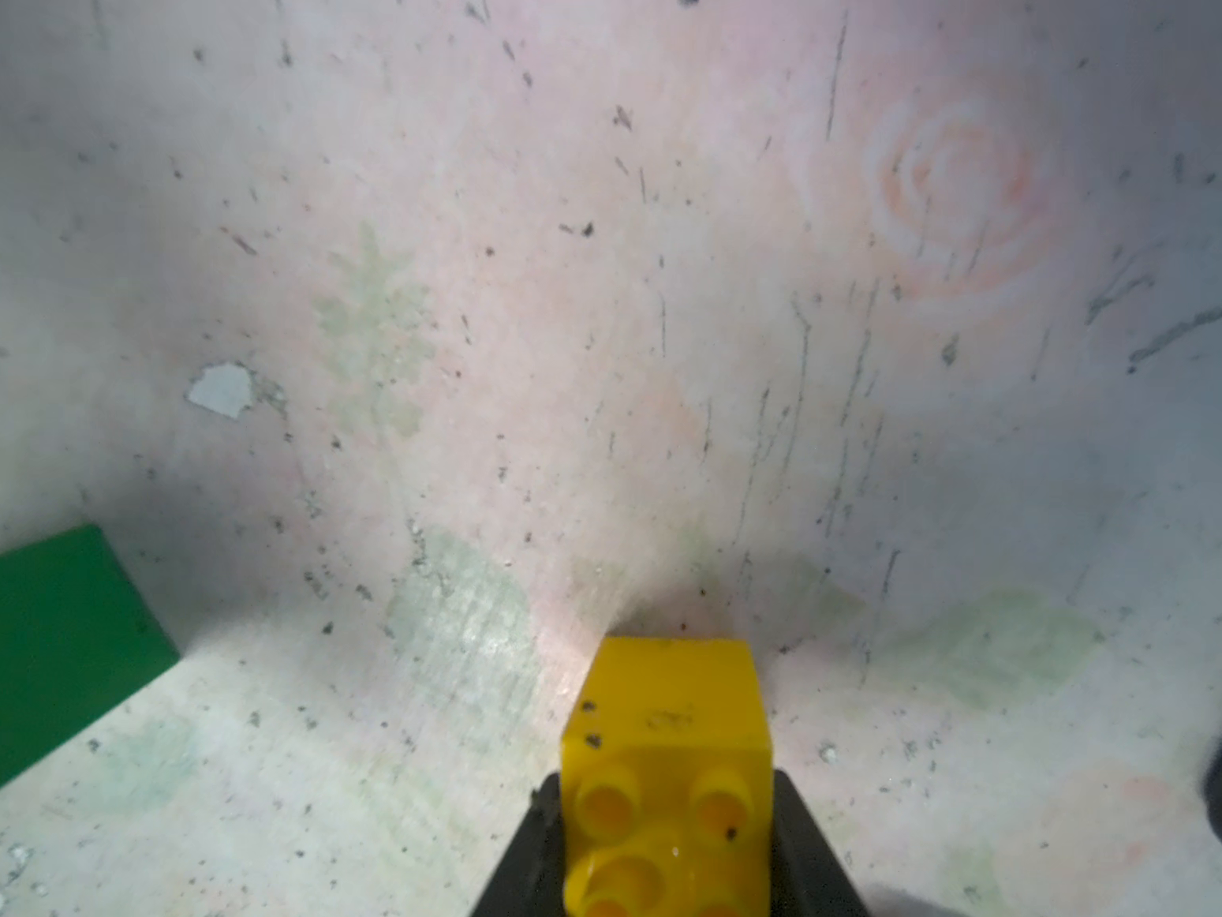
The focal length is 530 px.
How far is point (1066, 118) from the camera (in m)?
0.10
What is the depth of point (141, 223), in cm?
9.6
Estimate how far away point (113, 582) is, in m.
0.11
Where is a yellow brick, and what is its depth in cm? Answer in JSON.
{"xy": [663, 738], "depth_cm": 7.9}
